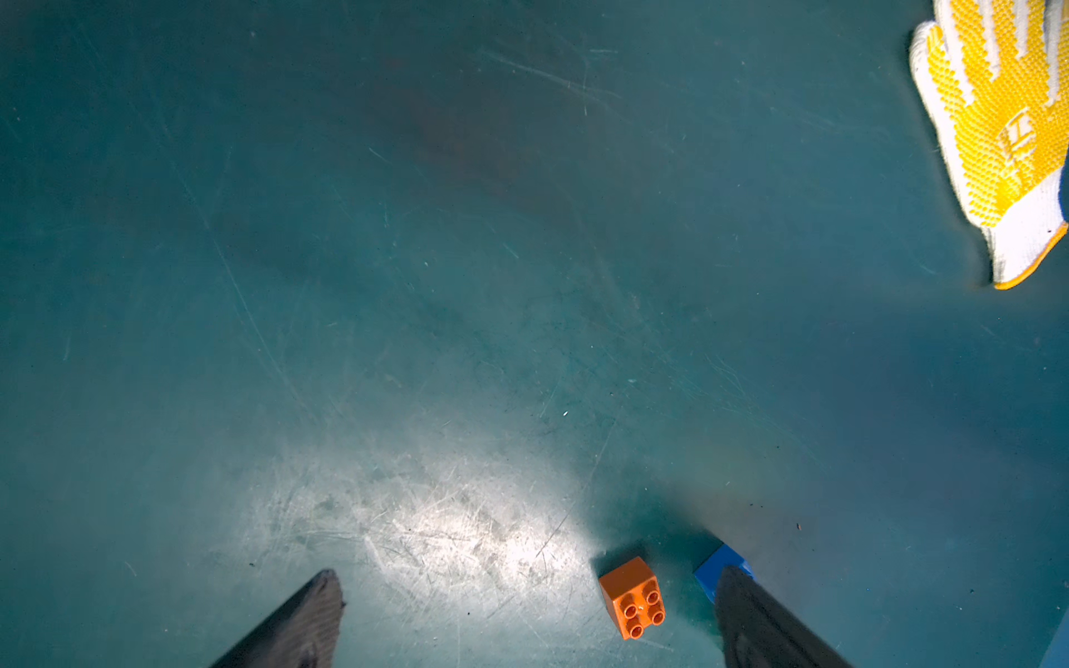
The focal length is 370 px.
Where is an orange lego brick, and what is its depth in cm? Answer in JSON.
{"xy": [629, 585], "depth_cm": 22.9}
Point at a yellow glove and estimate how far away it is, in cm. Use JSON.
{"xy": [963, 87], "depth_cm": 24.1}
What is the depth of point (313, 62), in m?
0.15
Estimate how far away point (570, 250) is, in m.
0.20
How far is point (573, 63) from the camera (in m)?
0.18
